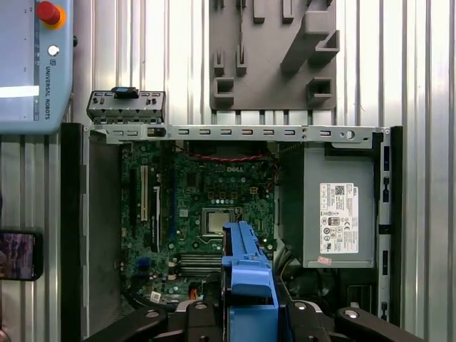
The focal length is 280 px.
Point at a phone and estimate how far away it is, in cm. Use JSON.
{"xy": [21, 247], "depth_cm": 44.9}
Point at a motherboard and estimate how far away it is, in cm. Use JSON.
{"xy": [181, 195], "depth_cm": 44.6}
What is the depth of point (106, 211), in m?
0.37
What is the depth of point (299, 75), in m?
0.46
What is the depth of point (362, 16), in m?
0.47
